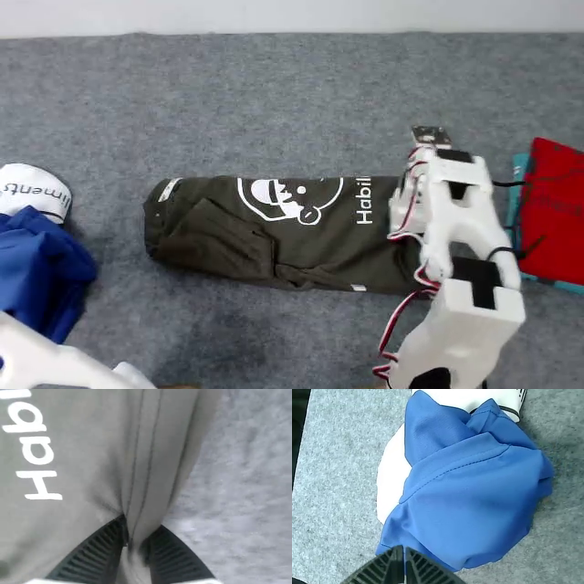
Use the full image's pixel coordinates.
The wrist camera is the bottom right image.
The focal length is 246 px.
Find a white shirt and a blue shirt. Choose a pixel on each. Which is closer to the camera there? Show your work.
White shirt: pixel (390, 483), depth ≈ 24.6 cm
Blue shirt: pixel (473, 487), depth ≈ 17.7 cm
Comparison: 17.7 < 24.6
Closer to the camera: blue shirt
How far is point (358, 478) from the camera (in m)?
0.355
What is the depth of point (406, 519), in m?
0.238
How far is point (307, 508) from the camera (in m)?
0.395
